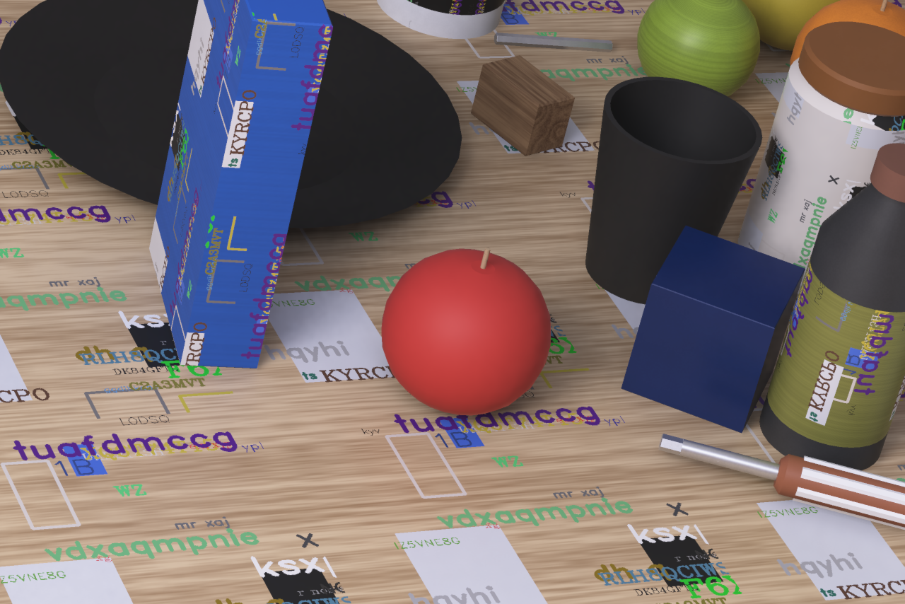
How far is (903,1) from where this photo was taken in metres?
2.128

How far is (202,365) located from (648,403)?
0.213m

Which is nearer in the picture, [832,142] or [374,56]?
[832,142]

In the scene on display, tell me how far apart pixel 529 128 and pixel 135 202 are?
22.4 centimetres

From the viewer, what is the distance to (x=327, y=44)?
158.6 centimetres

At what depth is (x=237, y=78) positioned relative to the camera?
1.592 metres

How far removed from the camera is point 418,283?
1.654m

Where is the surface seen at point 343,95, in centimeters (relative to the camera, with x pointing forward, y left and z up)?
(189.2, 5.6, 10.6)

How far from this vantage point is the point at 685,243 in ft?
5.687

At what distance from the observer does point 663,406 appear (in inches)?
67.94

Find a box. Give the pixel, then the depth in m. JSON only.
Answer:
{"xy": [235, 172], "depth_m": 1.614}

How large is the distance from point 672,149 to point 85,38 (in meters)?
0.307

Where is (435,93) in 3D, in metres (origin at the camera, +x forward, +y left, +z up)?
(1.891, 0.009, 0.108)

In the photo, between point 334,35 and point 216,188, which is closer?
point 216,188

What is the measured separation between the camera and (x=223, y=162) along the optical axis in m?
1.610

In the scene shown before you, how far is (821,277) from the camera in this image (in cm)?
166.9

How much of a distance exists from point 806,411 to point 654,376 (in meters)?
0.075

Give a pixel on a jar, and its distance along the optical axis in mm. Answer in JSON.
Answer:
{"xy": [826, 135], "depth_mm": 1777}

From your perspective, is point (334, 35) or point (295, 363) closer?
point (295, 363)
